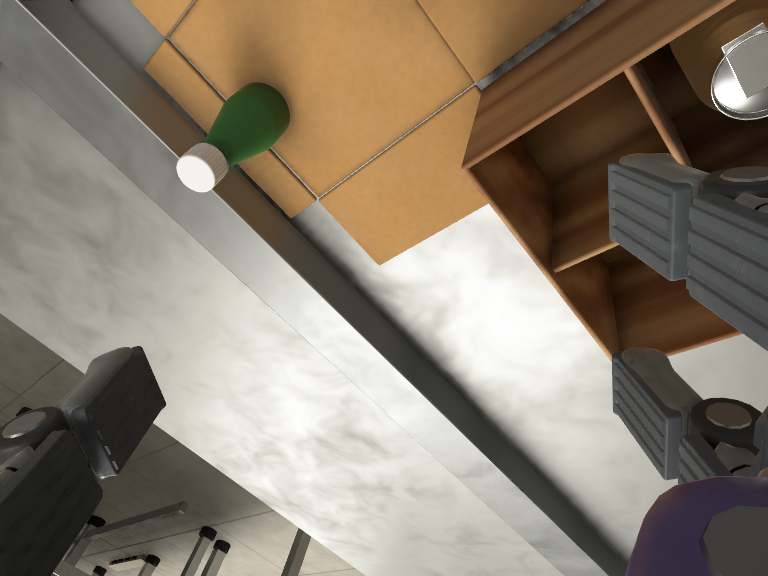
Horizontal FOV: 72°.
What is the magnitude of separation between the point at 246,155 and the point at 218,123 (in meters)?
0.023

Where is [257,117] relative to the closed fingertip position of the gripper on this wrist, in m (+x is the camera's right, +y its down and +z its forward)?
(-0.073, -0.115, 0.166)

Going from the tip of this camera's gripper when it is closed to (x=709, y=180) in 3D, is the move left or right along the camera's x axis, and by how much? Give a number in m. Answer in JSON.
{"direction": "right", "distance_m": 0.062}

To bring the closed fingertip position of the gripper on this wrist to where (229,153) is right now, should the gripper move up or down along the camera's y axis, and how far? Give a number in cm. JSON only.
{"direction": "up", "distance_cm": 8.9}

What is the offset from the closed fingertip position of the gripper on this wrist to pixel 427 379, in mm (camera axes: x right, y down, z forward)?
(40, 67, 313)

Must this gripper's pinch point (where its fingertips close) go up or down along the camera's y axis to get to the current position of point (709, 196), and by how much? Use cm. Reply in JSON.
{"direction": "up", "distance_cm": 3.0}

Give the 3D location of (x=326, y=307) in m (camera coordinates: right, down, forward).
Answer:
(-0.045, 0.015, 0.407)

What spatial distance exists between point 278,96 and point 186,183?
0.092 m

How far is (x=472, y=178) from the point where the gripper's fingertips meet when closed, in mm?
118

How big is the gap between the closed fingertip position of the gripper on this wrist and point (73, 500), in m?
0.079

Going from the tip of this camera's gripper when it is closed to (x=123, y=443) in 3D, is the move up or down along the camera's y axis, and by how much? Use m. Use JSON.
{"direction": "down", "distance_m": 0.025}

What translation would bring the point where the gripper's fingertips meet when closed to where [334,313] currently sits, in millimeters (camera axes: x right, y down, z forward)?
(-36, 6, 262)

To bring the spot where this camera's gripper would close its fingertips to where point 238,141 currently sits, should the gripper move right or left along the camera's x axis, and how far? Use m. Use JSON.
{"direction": "left", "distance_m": 0.080}

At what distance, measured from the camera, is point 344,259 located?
1.370ft

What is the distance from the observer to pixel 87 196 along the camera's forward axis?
440 mm

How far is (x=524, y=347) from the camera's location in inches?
17.01

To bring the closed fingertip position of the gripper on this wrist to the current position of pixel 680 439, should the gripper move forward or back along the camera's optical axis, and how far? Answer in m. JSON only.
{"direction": "back", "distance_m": 0.023}

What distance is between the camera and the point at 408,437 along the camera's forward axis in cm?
55.3

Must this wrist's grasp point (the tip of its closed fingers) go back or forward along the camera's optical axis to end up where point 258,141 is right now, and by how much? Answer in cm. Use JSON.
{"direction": "forward", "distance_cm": 16.7}

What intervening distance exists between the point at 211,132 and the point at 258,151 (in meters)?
0.033
